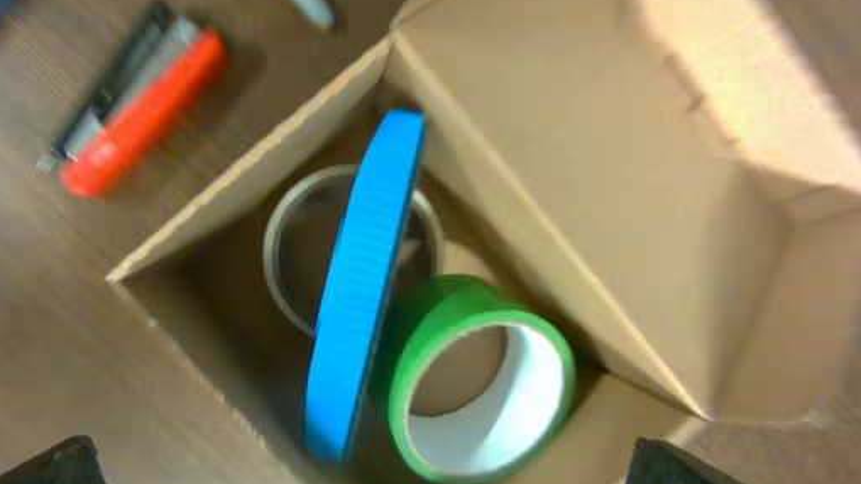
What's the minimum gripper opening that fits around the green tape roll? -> Around 83 millimetres
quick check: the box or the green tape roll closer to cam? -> The box
